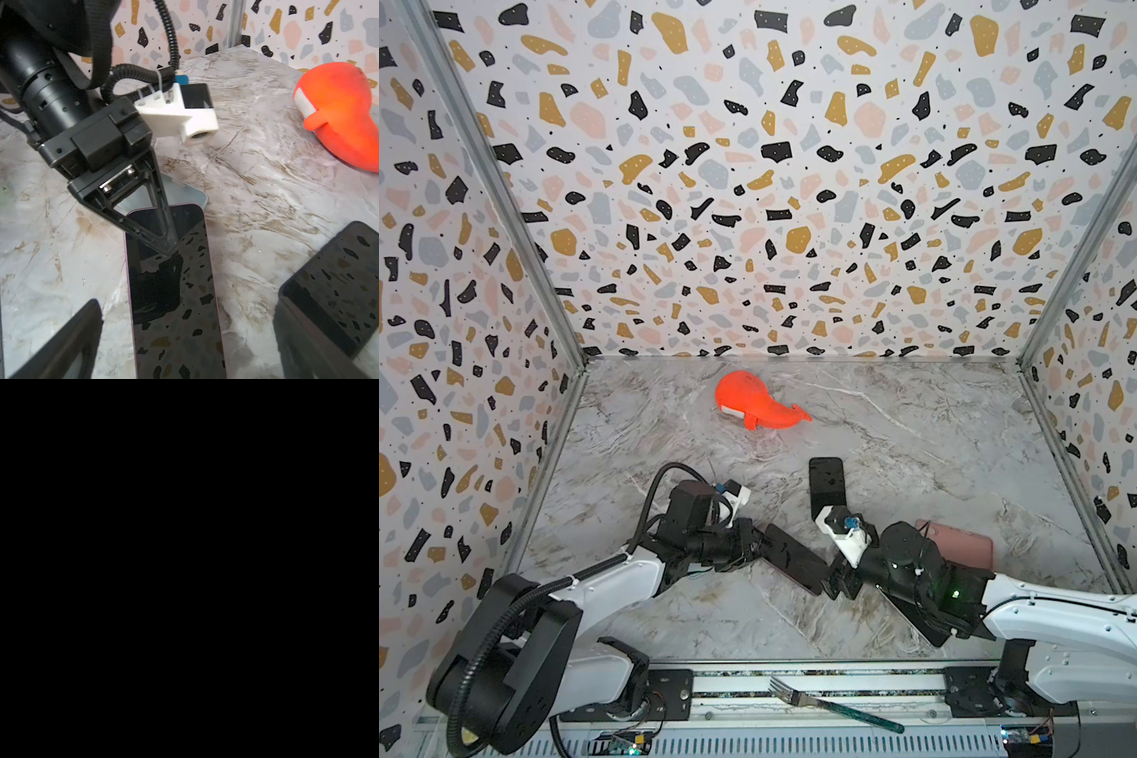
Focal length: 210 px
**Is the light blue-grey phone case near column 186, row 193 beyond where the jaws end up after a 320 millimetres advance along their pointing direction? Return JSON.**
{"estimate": false}

